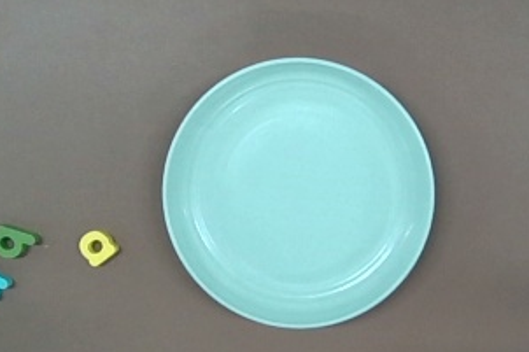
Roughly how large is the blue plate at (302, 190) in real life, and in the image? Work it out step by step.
Physical size ≈ 19.6 cm
Edge pixels: (163, 192), (433, 192)
Size in the image = 433 - 163 = 270 px
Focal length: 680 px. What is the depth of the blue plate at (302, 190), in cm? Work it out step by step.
Depth = focal length · physical size / size in the image = 680 · 19.6 / 270 = 49.4 cm
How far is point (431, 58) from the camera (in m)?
0.498
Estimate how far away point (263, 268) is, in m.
0.521
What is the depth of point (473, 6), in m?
0.491
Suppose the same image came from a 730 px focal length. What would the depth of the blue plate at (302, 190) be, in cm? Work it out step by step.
Depth = focal length · physical size / size in the image = 730 · 19.6 / 270 = 53.0 cm
